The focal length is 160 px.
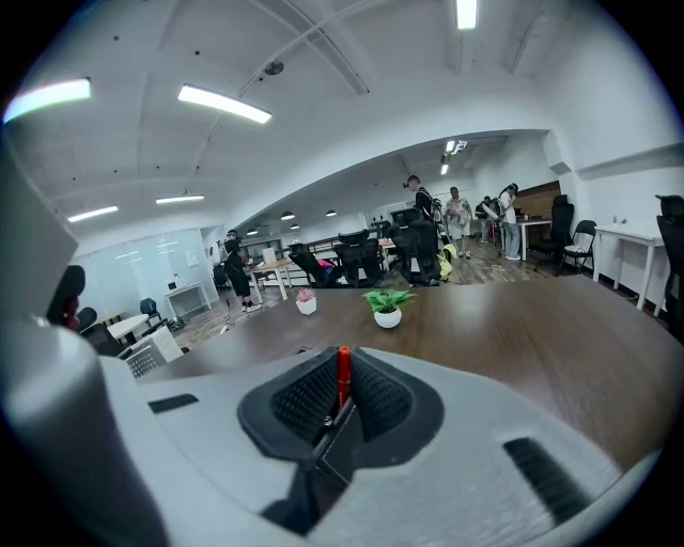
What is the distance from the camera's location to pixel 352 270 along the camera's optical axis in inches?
80.13

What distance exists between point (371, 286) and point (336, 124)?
2984 mm

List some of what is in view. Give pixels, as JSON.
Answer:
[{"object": "red pen", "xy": [343, 372]}]

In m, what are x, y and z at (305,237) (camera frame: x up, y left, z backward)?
(0.999, 1.257, -5.069)

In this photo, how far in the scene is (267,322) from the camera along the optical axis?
1.751ft

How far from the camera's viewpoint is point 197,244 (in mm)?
3955

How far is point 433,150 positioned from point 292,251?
197.76 inches

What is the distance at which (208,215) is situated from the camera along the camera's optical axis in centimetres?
419.5

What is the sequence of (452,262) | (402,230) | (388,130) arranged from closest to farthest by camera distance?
(402,230)
(388,130)
(452,262)

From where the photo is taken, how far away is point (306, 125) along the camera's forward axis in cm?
260.5

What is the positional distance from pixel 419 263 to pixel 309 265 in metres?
1.412

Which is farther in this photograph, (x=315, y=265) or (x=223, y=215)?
(x=223, y=215)

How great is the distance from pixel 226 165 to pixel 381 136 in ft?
13.428

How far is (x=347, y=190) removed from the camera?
440.4 cm

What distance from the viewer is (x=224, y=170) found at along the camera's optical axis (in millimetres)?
3570

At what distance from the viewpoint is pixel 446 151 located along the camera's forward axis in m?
3.287

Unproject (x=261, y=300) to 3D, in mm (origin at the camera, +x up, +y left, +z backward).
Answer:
(-700, 1782, -3204)

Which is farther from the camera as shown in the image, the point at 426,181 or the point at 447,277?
the point at 426,181
